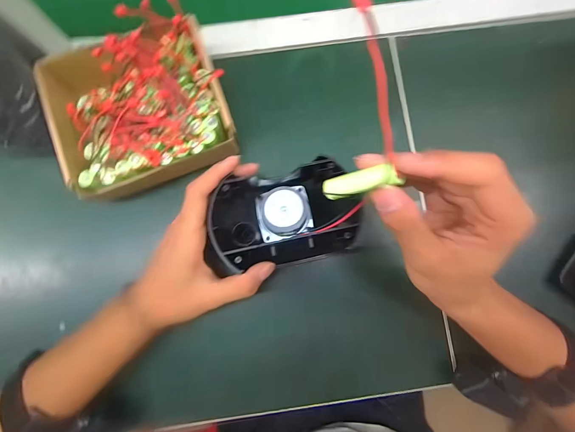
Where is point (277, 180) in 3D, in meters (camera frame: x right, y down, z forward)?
(-0.011, -0.037, 0.309)

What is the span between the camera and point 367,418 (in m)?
0.445

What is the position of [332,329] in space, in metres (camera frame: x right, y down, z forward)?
(0.052, 0.131, 0.340)

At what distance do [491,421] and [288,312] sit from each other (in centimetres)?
118.4

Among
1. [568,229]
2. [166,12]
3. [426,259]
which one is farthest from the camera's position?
[166,12]

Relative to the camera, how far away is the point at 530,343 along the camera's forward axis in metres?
0.240

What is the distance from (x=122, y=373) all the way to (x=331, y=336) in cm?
21.5

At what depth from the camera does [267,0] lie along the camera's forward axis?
793 millimetres

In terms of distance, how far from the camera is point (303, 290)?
345mm

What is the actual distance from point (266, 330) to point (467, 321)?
200mm

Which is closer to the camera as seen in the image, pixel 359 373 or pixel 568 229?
pixel 359 373

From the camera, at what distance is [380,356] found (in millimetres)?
328

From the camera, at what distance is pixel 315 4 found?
807mm

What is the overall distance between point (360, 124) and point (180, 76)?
301 millimetres

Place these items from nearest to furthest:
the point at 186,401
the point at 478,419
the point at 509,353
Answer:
the point at 509,353, the point at 186,401, the point at 478,419

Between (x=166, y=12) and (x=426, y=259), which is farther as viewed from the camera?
(x=166, y=12)

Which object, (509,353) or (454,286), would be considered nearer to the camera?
(454,286)

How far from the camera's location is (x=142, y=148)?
0.900 ft

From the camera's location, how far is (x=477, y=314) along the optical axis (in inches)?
8.83

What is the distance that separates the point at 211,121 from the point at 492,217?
0.242 meters

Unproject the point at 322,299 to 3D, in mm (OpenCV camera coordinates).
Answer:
(41, 97, 345)

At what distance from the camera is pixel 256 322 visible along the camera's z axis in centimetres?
33.4

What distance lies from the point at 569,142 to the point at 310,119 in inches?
13.80
